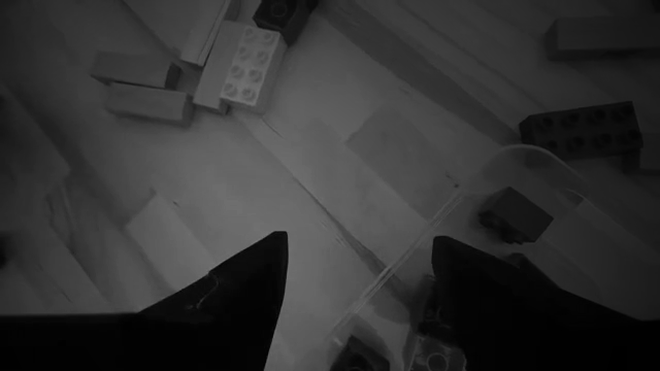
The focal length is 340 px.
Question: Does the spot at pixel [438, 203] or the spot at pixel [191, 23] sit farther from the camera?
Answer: The spot at pixel [191, 23].

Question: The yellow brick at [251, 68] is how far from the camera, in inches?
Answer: 10.4 in.

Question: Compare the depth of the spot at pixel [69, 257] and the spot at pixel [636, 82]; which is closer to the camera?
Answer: The spot at pixel [636, 82].

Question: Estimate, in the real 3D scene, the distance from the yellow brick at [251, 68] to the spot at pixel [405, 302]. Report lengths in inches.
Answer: 8.4 in.

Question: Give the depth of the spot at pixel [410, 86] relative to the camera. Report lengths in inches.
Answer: 10.3 in.

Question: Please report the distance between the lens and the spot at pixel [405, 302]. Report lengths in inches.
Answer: 9.4 in.

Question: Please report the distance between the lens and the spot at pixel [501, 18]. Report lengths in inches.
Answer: 10.2 in.

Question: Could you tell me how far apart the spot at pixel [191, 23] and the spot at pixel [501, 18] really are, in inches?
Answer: 10.4 in.

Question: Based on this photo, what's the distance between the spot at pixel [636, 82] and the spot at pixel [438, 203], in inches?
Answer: 6.5 in.

